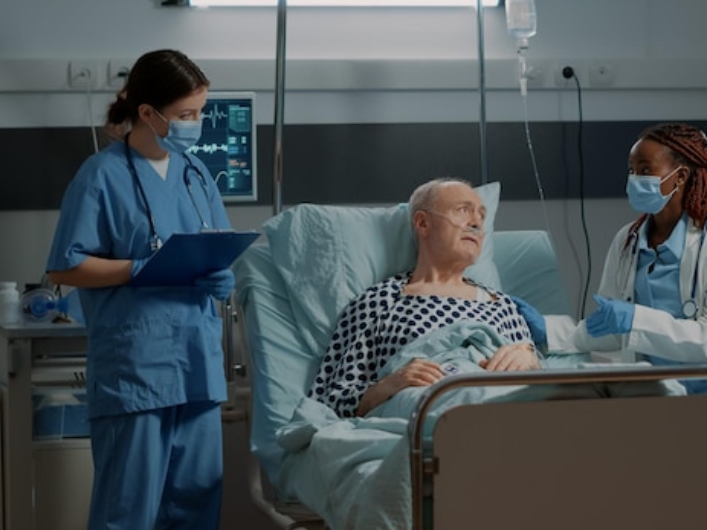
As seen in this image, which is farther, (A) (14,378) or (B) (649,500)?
(A) (14,378)

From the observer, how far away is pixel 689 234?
342 centimetres

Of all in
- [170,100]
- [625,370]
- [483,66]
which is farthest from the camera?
[483,66]

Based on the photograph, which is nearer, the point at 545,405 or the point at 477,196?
the point at 545,405

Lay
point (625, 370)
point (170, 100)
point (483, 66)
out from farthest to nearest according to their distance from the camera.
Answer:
point (483, 66)
point (170, 100)
point (625, 370)

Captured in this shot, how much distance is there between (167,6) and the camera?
4.35m

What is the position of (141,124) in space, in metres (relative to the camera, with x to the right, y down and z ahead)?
(-0.50, -0.33, 3.33)

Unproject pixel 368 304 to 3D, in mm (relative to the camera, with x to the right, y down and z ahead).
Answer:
(38, 98, 3481)

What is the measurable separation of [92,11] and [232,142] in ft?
1.91

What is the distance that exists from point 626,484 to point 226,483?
2070 millimetres

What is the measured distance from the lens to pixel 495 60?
177 inches

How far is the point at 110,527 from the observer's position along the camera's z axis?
3.21 metres

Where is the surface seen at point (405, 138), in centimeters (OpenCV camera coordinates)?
(17, -40, 448)

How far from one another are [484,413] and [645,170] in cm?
118

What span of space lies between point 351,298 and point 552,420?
1.11 m

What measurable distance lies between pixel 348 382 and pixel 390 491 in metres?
0.80

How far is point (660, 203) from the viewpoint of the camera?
342 centimetres

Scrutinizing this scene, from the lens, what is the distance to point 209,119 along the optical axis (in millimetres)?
4293

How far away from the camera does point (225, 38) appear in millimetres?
4385

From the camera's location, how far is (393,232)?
12.2 ft

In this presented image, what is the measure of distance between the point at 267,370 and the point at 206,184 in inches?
19.2

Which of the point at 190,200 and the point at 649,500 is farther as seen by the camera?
the point at 190,200

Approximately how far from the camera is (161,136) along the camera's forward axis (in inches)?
129
